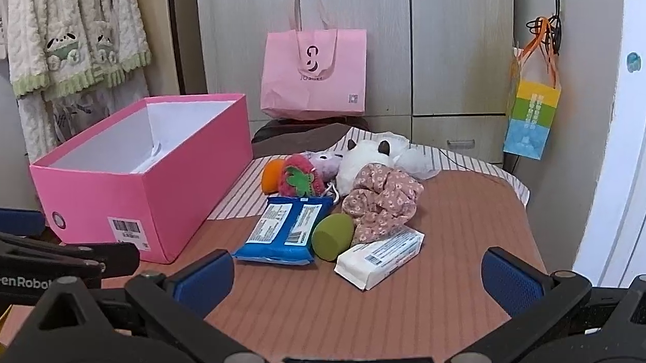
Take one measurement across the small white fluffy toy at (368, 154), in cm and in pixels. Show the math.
Actual size ≈ 7.4 cm
Opposite edges: (337, 174), (388, 142)
Size in pixels = √((388 − 337)² + (174 − 142)²) = 60 px
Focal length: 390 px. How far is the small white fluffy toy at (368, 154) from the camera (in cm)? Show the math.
Distance = focal length × actual size ÷ size in pixels = 390 × 7.4 ÷ 60 = 48.1 cm
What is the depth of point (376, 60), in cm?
120.9
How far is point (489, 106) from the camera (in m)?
1.268
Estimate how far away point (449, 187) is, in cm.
51.9
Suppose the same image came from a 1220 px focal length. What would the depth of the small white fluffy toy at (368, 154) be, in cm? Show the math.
Distance = focal length × actual size ÷ size in pixels = 1220 × 7.4 ÷ 60 = 150.5 cm
